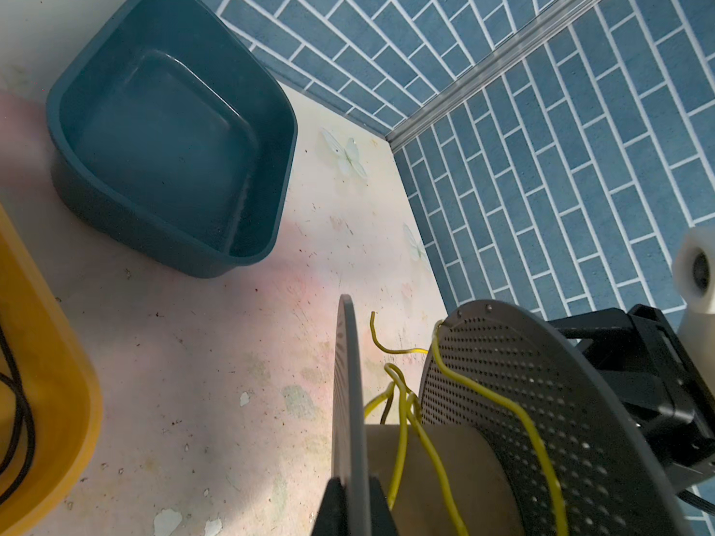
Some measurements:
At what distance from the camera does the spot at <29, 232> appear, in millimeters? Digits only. 216
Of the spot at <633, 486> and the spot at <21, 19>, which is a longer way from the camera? spot at <21, 19>
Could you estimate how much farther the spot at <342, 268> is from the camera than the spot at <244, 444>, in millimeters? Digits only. 205
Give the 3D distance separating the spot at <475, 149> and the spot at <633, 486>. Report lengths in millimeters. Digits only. 774
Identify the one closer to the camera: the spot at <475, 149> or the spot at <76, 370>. spot at <76, 370>
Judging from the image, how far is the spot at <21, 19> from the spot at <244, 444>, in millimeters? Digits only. 364
